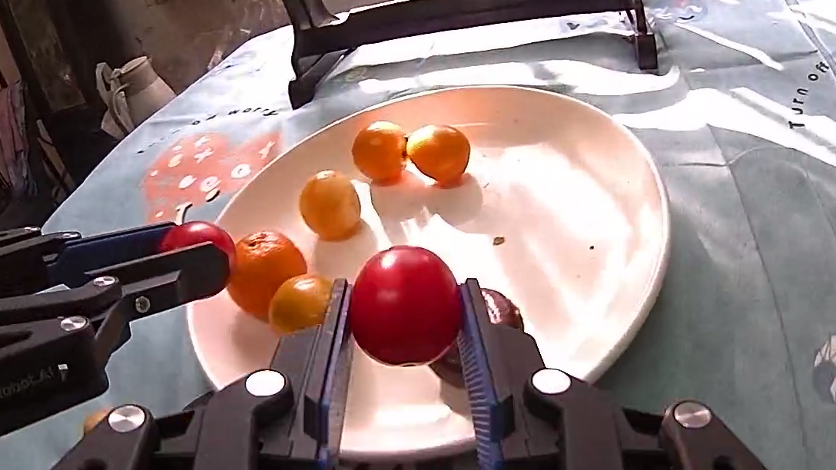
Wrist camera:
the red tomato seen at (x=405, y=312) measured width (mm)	27
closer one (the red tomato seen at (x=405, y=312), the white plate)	red tomato
